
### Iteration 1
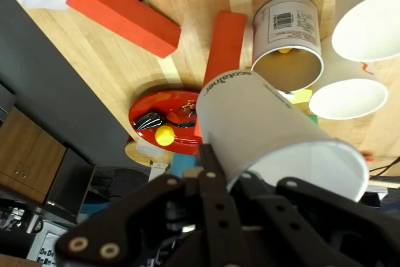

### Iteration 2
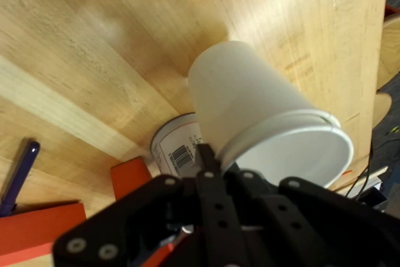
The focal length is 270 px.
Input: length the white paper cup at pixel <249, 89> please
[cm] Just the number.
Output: 12.8
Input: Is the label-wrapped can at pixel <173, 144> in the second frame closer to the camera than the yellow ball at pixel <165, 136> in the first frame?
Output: yes
